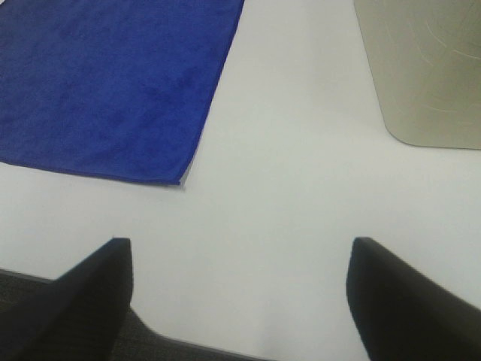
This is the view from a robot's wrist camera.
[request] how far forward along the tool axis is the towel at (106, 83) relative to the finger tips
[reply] 34.5 cm
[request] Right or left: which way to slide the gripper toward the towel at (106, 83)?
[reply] Left
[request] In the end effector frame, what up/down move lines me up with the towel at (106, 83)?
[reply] Up: 0.7 cm
